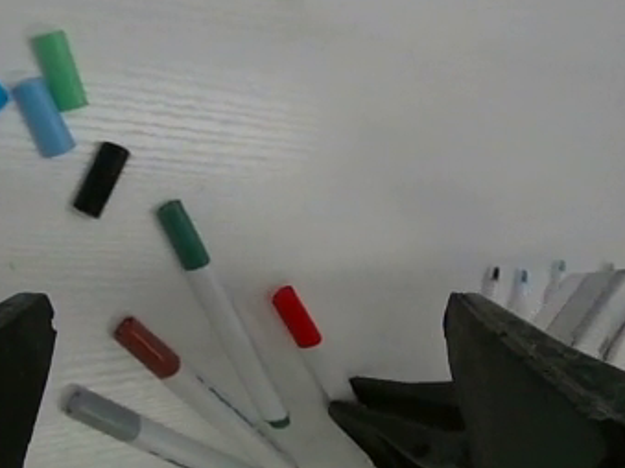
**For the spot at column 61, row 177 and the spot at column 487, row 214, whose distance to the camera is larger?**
The spot at column 487, row 214

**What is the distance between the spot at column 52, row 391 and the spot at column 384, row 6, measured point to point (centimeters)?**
24.4 cm

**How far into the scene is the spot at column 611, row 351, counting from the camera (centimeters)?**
21.0 cm

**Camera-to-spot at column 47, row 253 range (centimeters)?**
28.0 cm

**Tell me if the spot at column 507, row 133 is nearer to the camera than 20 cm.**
No

